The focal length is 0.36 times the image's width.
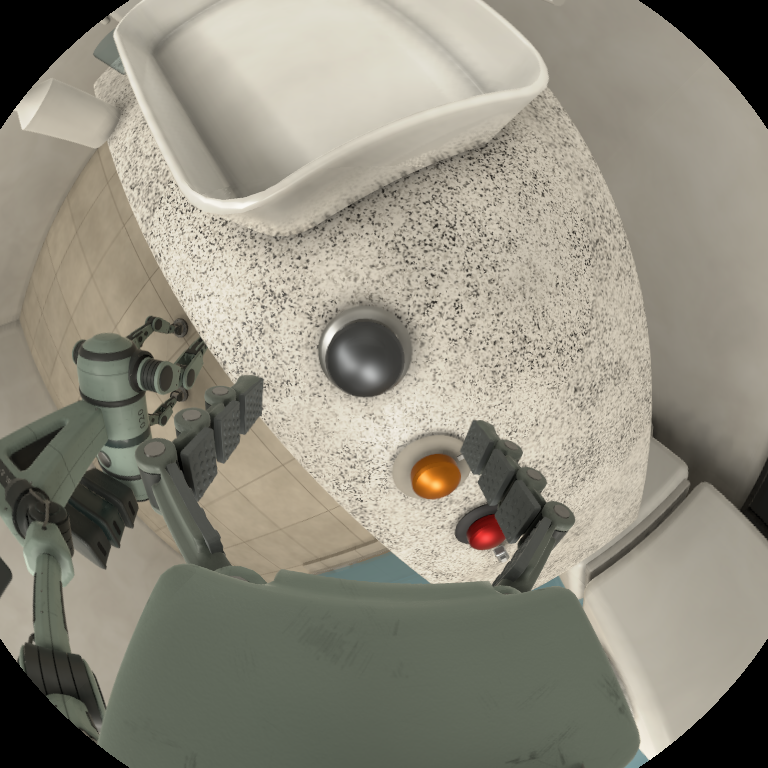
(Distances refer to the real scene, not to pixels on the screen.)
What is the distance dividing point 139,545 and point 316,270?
269.8 centimetres

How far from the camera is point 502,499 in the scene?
0.114m

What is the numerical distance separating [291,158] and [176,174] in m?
0.129

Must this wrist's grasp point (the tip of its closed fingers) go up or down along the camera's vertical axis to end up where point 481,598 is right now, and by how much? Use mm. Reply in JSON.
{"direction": "down", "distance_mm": 22}

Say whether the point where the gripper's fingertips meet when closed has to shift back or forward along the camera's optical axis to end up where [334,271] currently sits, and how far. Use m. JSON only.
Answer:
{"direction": "forward", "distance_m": 0.116}

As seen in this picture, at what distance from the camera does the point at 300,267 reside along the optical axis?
0.260 metres

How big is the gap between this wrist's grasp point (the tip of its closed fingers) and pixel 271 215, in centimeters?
15.7

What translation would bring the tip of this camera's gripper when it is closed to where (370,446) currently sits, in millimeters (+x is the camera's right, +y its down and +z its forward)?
(-8, 60, 192)

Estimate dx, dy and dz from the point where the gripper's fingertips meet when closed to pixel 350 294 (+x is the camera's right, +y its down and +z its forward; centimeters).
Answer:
(-2.6, -11.0, 12.5)

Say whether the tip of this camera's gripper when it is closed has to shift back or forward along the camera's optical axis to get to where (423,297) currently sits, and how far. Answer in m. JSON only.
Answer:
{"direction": "forward", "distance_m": 0.130}

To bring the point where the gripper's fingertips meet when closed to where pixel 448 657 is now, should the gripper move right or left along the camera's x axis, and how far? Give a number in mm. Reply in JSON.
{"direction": "right", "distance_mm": 18}

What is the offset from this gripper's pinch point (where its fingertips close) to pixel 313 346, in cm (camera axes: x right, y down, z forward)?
(-6.7, -5.9, 14.3)

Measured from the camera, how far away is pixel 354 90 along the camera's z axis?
17.4 cm

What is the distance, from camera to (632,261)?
26.3cm

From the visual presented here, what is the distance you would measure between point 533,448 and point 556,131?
17.68 inches

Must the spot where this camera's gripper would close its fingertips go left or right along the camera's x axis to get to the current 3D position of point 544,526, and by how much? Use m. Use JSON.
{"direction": "right", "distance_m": 0.064}

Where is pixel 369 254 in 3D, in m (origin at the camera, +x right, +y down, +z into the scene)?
(-0.015, -0.131, 0.260)

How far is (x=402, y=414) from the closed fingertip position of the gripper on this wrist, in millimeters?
181

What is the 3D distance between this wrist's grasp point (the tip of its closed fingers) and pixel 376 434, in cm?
19.1

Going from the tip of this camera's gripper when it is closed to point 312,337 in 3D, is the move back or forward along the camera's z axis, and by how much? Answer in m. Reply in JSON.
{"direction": "forward", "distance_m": 0.139}
